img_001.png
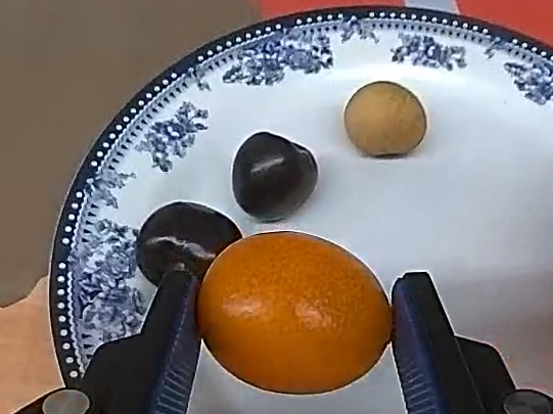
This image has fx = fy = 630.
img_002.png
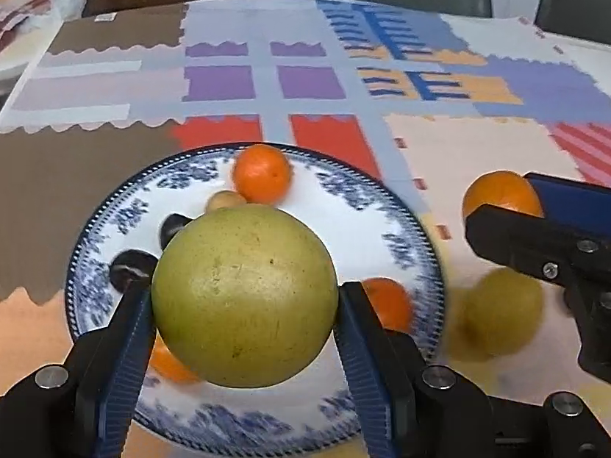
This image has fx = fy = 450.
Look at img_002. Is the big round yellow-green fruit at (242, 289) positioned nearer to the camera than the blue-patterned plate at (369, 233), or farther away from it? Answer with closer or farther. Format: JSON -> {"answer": "closer"}
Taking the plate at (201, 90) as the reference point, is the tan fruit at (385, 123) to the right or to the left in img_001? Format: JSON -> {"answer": "right"}
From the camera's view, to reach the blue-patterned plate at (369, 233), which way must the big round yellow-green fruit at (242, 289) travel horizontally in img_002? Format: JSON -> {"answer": "right"}
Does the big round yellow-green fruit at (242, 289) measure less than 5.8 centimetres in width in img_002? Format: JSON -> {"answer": true}
